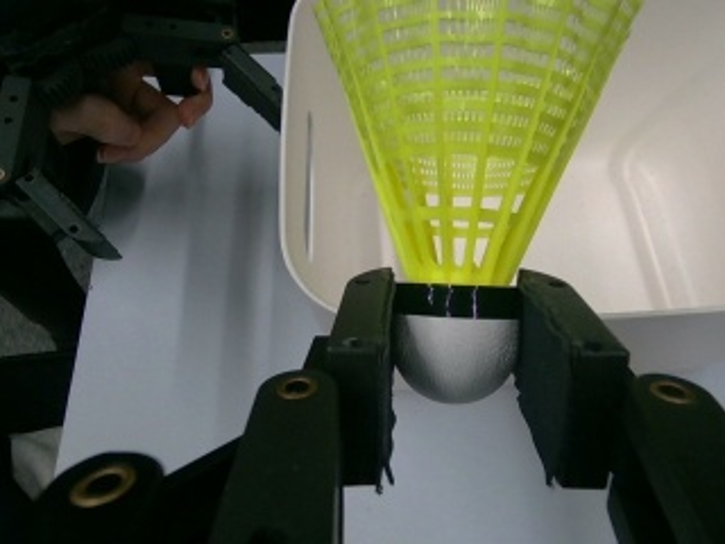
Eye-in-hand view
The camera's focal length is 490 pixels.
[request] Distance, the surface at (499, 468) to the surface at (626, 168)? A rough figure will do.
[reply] 236 mm
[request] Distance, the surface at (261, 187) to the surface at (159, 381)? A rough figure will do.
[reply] 148 mm
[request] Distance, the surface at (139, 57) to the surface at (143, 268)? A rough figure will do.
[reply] 146 mm
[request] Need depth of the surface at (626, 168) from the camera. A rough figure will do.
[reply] 352 mm
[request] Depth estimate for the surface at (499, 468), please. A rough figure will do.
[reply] 278 mm
